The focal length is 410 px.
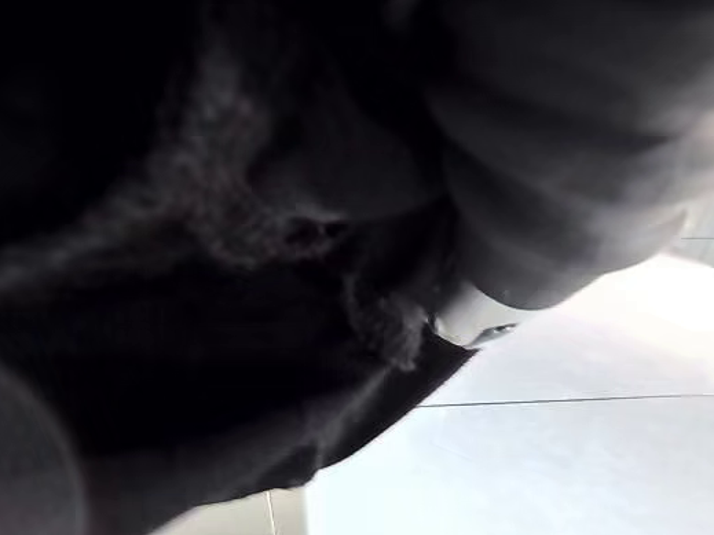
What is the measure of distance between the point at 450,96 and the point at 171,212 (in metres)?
0.063

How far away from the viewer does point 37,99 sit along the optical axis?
0.084 metres

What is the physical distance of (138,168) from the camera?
0.296ft

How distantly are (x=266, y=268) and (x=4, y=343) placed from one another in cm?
5.6

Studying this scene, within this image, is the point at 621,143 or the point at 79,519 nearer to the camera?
the point at 621,143

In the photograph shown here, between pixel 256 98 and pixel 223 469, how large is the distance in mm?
84

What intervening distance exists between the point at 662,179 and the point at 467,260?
0.042m

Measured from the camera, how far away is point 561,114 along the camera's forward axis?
0.197 feet

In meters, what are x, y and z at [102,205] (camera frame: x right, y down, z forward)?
(-0.052, -0.012, 0.092)

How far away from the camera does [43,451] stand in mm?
96

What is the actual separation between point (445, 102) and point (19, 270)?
0.092 m

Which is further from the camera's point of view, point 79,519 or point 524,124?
point 79,519

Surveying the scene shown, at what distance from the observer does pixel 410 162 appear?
79mm

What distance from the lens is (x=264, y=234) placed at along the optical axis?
0.099m

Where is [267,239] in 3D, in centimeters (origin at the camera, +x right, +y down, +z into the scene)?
(-2.0, -0.6, 9.9)

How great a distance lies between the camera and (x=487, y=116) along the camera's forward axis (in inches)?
2.59

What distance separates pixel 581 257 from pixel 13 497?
132mm

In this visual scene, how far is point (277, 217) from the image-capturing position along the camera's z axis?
97mm

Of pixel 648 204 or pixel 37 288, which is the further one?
pixel 37 288

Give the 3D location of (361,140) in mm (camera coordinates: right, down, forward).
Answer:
(1, -23, 78)

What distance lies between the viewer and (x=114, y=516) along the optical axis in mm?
103
